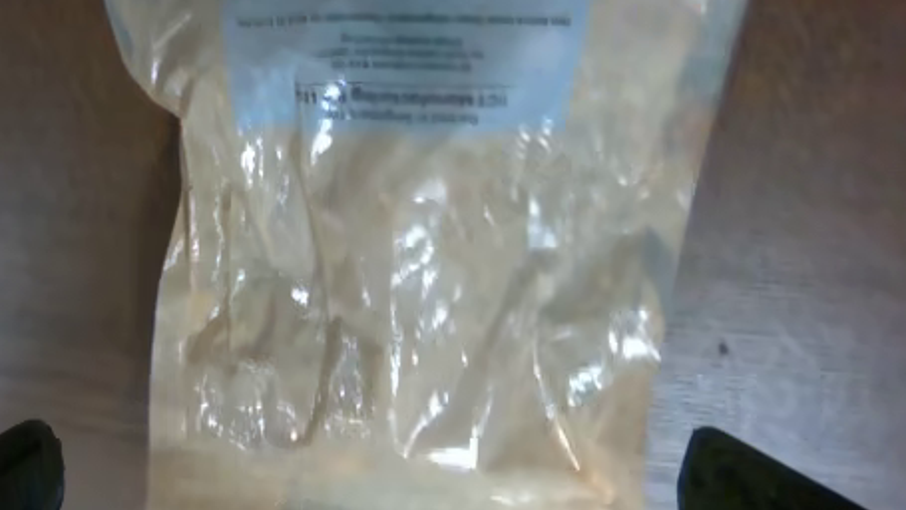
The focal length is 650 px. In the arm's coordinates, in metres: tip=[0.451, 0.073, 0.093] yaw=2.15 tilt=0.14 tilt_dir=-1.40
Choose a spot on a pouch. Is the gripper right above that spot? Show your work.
Pouch: pixel (413, 246)
Going straight down, the gripper lands at: (414, 225)
Gap right in the picture ≈ -0.001 m
Gap up in the picture ≈ -0.007 m
Picture right, in the arm's axes = (cos(yaw), sin(yaw)) = (cos(2.15), sin(2.15)) = (-0.547, 0.837)
Picture up, in the arm's axes = (-sin(yaw), cos(yaw)) = (-0.837, -0.547)
Move = gap right * picture right + gap up * picture up = -0.001 * (-0.547, 0.837) + (-0.007) * (-0.837, -0.547) = (0.006, 0.003) m
Target = tip + move = (0.451, 0.073) + (0.006, 0.003) = (0.457, 0.076) m
Length of the move = sqrt(0.006^2 + 0.003^2) = 0.007 m
Lined up (within 0.02 m)? 0.007 < 0.02, so yes
